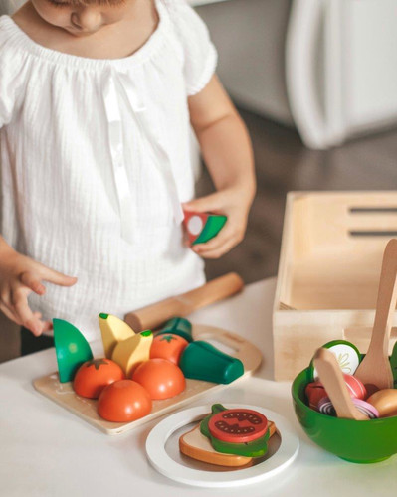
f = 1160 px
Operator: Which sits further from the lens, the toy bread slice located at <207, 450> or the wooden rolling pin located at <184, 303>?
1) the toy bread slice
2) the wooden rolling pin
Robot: 2)
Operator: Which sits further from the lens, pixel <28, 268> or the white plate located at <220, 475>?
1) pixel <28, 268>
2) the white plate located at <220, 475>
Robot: 1)
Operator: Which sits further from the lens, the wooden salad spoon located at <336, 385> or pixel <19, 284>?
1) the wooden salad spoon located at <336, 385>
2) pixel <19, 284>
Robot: 2)
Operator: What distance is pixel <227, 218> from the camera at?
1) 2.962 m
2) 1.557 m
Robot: 2)
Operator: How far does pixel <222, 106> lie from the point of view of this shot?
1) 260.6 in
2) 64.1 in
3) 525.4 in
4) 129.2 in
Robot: 2)
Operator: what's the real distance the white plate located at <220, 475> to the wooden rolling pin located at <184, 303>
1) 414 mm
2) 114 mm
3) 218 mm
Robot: 1)
